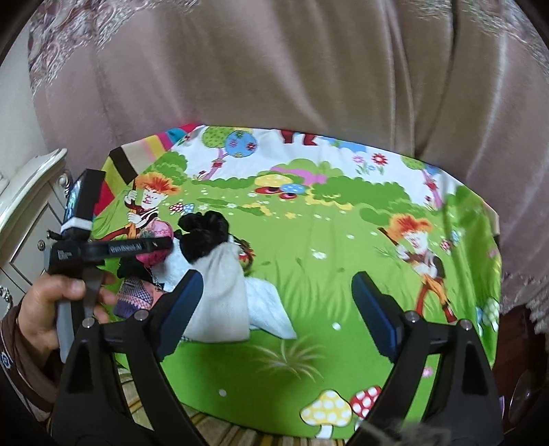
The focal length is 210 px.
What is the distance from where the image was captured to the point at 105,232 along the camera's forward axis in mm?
338

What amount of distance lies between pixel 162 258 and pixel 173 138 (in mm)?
444

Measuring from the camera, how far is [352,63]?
1.136 feet

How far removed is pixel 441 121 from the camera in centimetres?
36.8

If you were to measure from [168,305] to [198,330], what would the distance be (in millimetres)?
154

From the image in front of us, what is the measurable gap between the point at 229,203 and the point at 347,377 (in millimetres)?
386

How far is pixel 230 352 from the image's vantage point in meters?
0.226

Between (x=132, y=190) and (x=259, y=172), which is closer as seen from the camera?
(x=132, y=190)

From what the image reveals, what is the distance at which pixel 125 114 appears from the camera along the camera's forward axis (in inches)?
17.52

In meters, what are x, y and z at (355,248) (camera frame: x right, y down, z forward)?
(0.136, 0.061, 0.352)

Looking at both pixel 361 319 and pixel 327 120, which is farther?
pixel 327 120

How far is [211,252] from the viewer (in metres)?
0.241

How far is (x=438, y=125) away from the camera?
0.381 meters

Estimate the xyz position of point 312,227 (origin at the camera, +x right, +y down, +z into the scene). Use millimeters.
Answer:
(64, 27, 389)

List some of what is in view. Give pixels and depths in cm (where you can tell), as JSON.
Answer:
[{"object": "cloth", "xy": [309, 261], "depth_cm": 33.5}, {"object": "white cabinet", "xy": [24, 192]}]

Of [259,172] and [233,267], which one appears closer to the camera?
[233,267]

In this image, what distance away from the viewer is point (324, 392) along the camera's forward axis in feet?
0.606

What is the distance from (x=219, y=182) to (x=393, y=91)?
0.469m
